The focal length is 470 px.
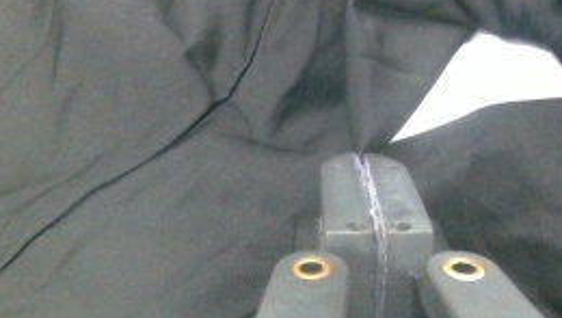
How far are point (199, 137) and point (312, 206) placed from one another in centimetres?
4.6

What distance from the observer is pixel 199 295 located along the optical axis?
0.416 ft

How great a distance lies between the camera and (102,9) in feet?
0.56

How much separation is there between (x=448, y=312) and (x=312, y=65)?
0.10 metres

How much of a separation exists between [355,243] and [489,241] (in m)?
0.05

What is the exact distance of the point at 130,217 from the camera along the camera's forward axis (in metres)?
0.14

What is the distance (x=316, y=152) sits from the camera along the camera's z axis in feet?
0.45

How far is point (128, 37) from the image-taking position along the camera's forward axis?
0.17m

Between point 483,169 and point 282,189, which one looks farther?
point 282,189

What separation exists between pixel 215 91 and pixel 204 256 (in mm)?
54

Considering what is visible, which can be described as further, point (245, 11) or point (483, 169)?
point (245, 11)

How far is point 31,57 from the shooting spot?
17.5 cm

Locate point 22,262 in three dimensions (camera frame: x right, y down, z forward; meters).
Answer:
(-0.078, 0.032, 0.149)

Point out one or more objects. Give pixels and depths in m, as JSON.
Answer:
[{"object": "cloth", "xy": [81, 122], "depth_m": 0.164}]

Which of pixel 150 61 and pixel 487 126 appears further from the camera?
pixel 150 61

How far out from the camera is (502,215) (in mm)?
104

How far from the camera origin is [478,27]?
0.14 m

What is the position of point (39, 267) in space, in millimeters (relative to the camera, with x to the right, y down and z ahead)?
(-72, 32, 146)
